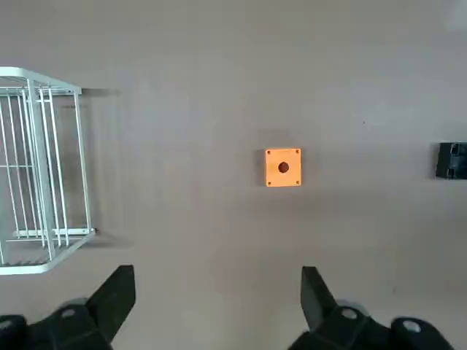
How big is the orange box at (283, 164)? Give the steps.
Real size: about 7.6 cm
Opposite edges: (283, 149), (283, 186)
Size in the image = 186 - 149 = 37 px
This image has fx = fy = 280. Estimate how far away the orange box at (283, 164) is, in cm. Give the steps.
Distance = focal length * real size / size in the image = 280 * 7.6 / 37 = 57.5 cm
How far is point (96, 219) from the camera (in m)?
0.615
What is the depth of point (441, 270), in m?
0.650
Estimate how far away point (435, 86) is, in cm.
59.2
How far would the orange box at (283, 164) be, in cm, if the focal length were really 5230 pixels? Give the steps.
Distance = focal length * real size / size in the image = 5230 * 7.6 / 37 = 1074.3 cm
